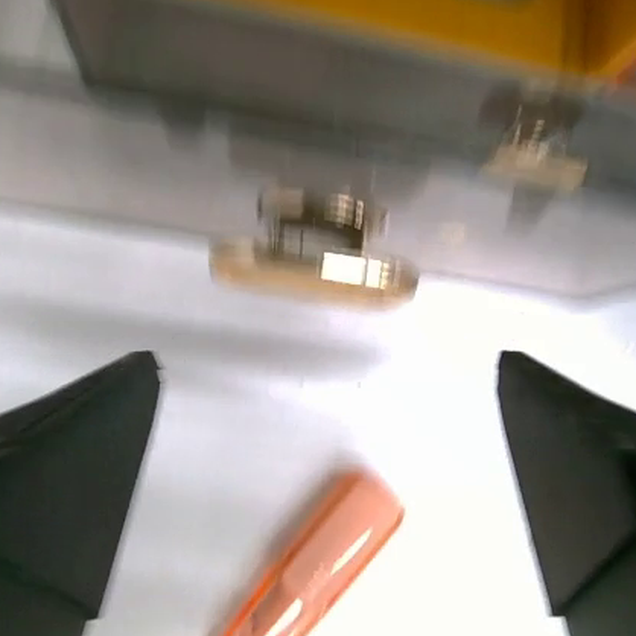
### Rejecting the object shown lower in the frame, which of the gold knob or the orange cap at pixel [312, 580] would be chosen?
the gold knob

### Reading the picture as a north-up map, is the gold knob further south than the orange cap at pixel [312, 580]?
no

